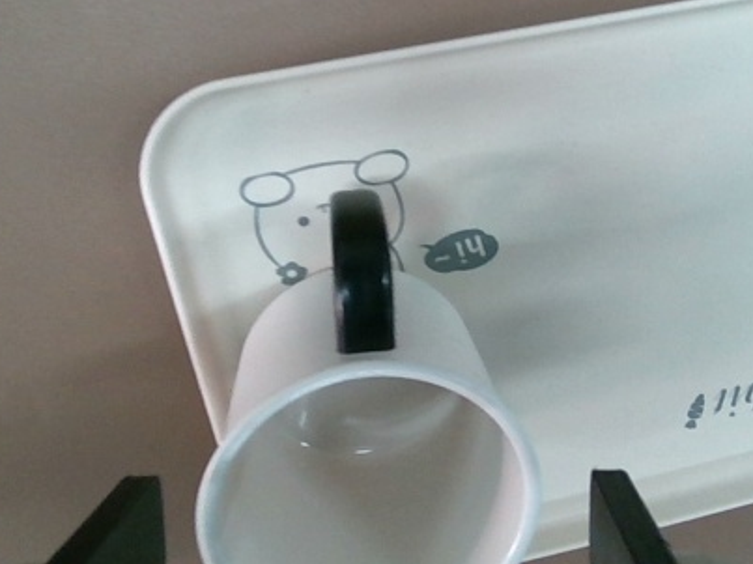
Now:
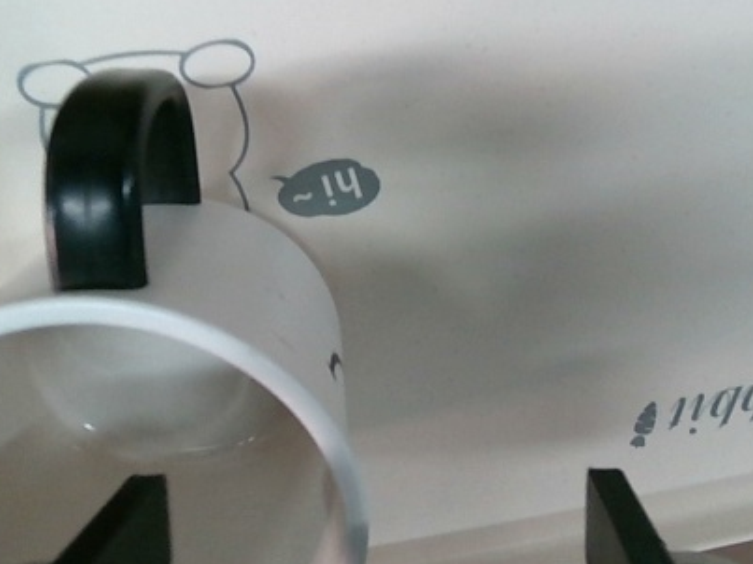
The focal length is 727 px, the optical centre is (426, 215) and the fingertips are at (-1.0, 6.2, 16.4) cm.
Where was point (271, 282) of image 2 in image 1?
[451, 330]
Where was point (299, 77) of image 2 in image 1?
[440, 173]
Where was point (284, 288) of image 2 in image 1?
[457, 333]
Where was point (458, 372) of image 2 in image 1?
[558, 379]
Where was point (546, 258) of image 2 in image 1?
[620, 292]
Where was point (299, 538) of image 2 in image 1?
[480, 501]
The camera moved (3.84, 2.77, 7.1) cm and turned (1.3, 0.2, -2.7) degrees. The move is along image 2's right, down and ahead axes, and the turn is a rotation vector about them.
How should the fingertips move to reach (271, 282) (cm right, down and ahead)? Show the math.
Same point in image 1: (451, 330)
Lens distortion: small
Corrected for the turn = (451, 330) rotated by (-1.3, -0.2, 2.7) degrees = (443, 348)
Disparity in x = 443 - 271 = 172 px
Pixels from centre = 443 - 426 = 17 px
Depth = (focal length * move right - pixels from centre * move ahead) / disparity = (727 * 3.84 - 17 * 7.1) / 172 = (2791.68 - 120.7) / 172 = 2670.98 / 172 = 15.5 cm
Right of the camera = (x - centre x) * depth / focal length = (271 - 426) * 15.5 / 727 = -3.3 cm
Down from the camera = (y - centre y) * depth / focal length = (282 - 215) * 15.5 / 727 = 1.4 cm
Offset = (right, down, depth) - fingertips = (-3.3, 1.4, 15.5) - (-1.0, 6.2, 16.4) = (-2.3, -4.8, -0.9) cm
If I closed now, would that point be between the fingertips? no
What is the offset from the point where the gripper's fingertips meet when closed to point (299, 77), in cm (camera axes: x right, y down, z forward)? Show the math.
Same point in image 1: (440, 173)
Lens distortion: small
Corrected for the turn = (440, 173) rotated by (-1.3, -0.2, 2.7) degrees = (439, 190)
Disparity in x = 439 - 299 = 140 px
Pixels from centre = 439 - 426 = 13 px
Depth = (focal length * move right - pixels from centre * move ahead) / disparity = (727 * 3.84 - 13 * 7.1) / 140 = (2791.68 - 92.3) / 140 = 2699.38 / 140 = 19.3 cm
Right of the camera = (x - centre x) * depth / focal length = (299 - 426) * 19.3 / 727 = -3.4 cm
Down from the camera = (y - centre y) * depth / focal length = (77 - 215) * 19.3 / 727 = -3.7 cm
Offset = (right, down, depth) - fingertips = (-3.4, -3.7, 19.3) - (-1.0, 6.2, 16.4) = (-2.4, -9.9, 2.9) cm
If I closed now, would that point be between the fingertips? no
